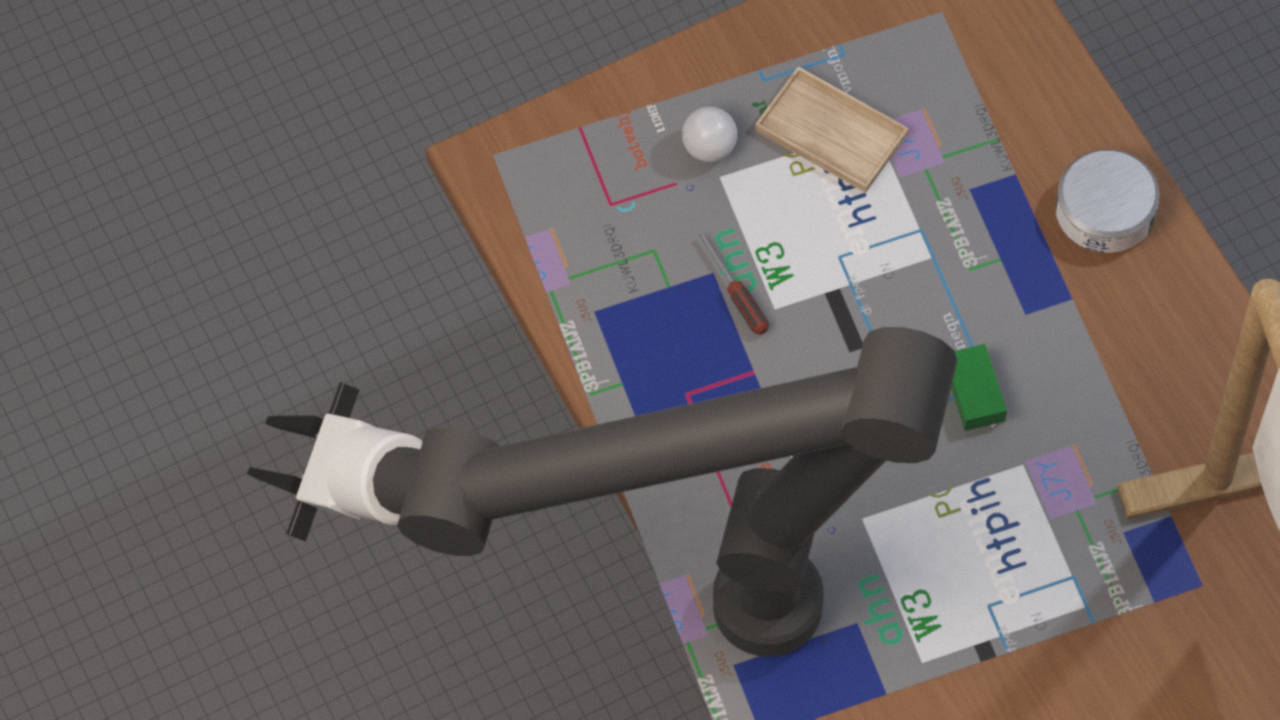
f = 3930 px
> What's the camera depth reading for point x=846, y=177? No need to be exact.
Estimated at 3.3 m.
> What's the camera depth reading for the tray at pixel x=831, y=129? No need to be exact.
Estimated at 3.4 m.
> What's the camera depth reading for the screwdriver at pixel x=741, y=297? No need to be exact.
Estimated at 3.3 m.
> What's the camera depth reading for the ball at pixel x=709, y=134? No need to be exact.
Estimated at 3.3 m.
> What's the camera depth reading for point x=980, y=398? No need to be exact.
Estimated at 3.2 m.
